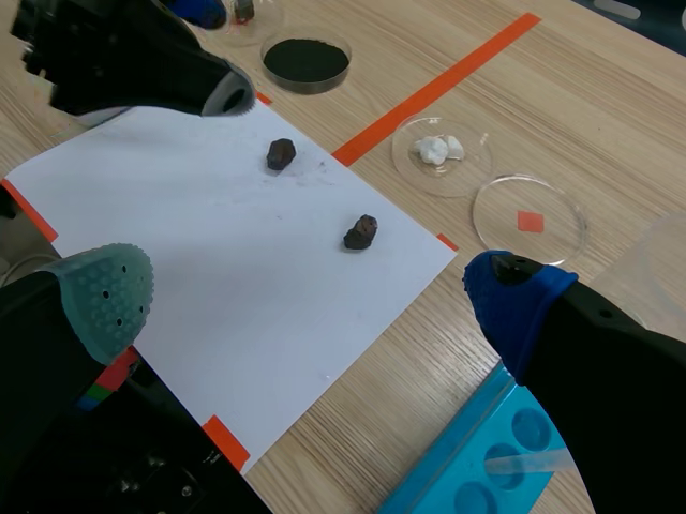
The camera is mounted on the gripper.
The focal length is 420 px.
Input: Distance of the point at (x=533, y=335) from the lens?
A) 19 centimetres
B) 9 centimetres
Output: B
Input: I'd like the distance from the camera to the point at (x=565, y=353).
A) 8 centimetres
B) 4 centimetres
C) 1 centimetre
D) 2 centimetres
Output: A
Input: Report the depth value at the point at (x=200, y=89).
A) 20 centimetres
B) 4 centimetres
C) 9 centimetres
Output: A
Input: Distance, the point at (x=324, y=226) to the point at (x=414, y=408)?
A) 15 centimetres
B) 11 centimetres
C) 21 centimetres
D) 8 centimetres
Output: A
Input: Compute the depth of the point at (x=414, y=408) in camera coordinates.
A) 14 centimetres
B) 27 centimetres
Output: B
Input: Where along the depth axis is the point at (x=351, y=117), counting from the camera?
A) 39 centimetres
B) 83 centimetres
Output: A
